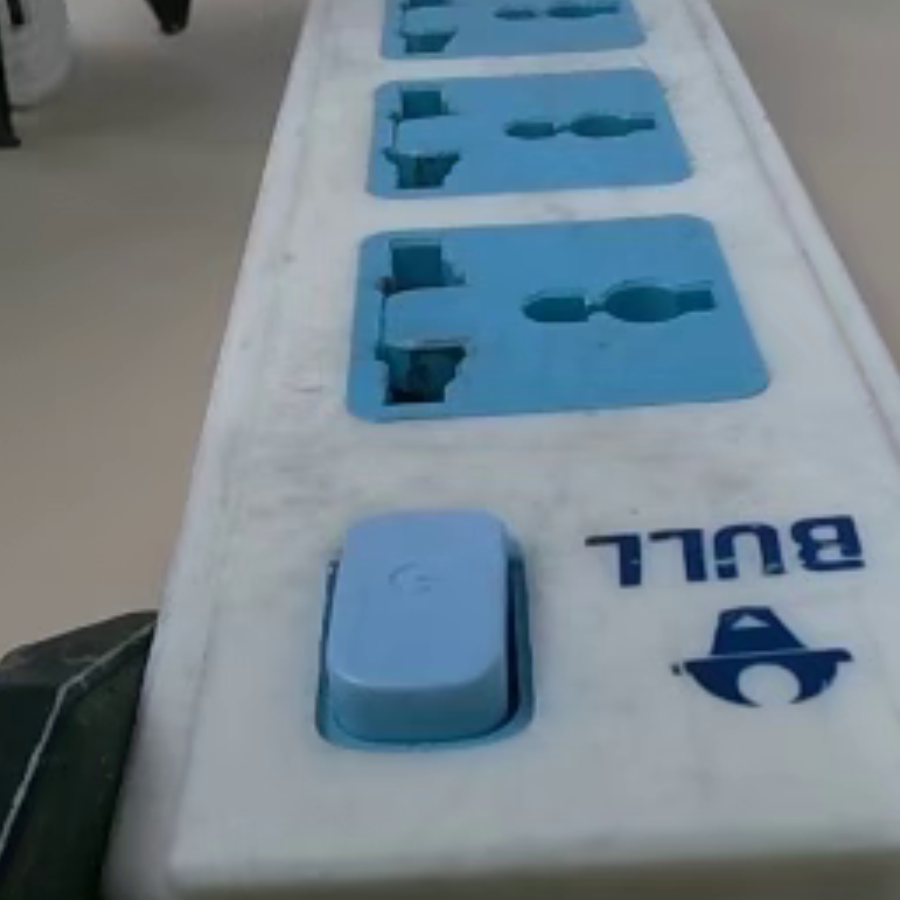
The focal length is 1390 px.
the blue switch located at column 421, row 635 width (real) = 0.01 metres.
